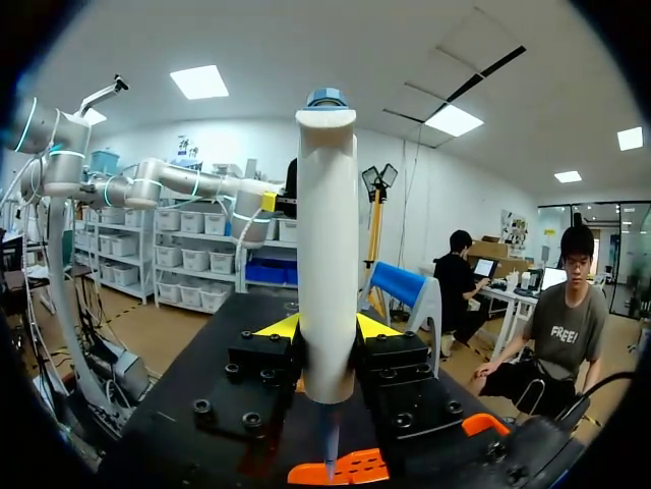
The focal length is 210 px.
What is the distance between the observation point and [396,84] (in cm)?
166.9

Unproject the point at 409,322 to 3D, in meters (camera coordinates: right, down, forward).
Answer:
(0.156, 0.164, 0.378)

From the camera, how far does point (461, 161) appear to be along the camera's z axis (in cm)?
311.5

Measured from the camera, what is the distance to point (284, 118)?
2.614 m

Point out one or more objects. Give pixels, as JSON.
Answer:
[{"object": "pipette", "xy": [327, 245]}]

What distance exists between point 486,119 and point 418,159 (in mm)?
1312

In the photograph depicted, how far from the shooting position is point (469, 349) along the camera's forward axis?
5.642 ft

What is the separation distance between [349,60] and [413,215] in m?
2.244

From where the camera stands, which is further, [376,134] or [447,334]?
[376,134]

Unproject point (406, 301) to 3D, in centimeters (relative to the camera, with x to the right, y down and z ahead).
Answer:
(16.6, 13.5, 43.0)

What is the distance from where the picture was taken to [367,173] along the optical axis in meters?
2.384

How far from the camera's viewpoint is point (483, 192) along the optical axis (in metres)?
3.219

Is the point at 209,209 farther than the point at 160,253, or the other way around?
the point at 209,209

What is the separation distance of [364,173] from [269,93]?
150.4cm

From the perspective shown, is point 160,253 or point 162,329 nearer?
point 162,329

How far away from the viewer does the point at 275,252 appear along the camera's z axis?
2683 millimetres

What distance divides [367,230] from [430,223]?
3.497ft

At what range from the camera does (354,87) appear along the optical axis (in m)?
1.839
